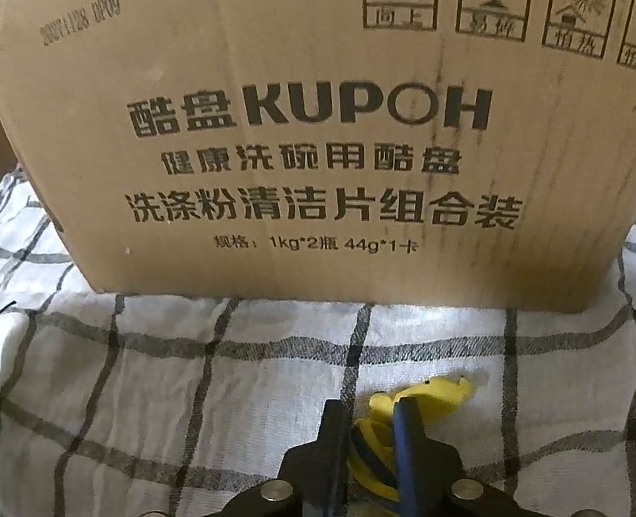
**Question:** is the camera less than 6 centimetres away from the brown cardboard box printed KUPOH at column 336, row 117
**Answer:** no

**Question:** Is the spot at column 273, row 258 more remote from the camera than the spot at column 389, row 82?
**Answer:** yes

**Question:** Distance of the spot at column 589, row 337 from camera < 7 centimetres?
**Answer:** no

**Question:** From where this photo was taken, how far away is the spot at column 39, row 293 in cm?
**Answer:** 18.9 centimetres

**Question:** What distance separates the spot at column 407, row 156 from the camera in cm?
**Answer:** 10.9 centimetres

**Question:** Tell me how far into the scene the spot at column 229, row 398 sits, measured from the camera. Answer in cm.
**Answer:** 14.1 centimetres

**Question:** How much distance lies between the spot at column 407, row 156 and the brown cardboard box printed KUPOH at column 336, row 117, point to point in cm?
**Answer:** 2.2 centimetres

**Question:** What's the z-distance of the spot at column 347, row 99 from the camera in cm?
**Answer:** 9.9 centimetres

